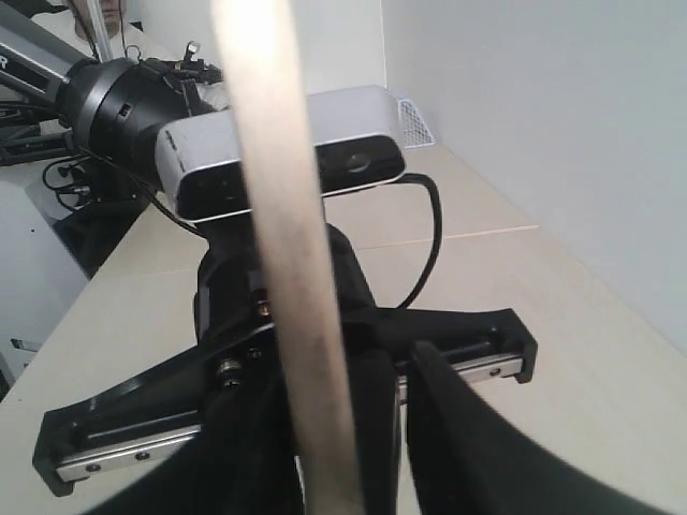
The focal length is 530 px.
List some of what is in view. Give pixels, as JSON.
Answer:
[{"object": "white mesh basket", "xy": [413, 118]}]

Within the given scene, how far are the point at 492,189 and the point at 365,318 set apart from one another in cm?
89.9

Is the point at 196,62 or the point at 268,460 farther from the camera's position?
the point at 196,62

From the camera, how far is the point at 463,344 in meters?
0.18

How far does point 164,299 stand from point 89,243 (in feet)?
2.21

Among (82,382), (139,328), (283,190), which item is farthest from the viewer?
(139,328)

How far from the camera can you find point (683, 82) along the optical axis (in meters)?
0.48

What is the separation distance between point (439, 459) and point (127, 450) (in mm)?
109

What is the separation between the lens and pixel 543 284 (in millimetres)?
687

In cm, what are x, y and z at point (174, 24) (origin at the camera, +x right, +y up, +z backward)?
(-58.7, 75.1, -187.3)

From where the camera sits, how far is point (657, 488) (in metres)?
0.40

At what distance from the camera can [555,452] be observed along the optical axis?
44.4 centimetres

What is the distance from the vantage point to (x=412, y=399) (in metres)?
0.10

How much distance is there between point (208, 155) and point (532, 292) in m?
0.58

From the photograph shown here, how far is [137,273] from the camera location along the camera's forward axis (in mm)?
843

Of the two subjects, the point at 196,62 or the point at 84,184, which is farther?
the point at 196,62

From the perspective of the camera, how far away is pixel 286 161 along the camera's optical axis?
2.88 inches

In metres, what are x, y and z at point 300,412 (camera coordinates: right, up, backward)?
(-0.007, -0.029, -0.087)
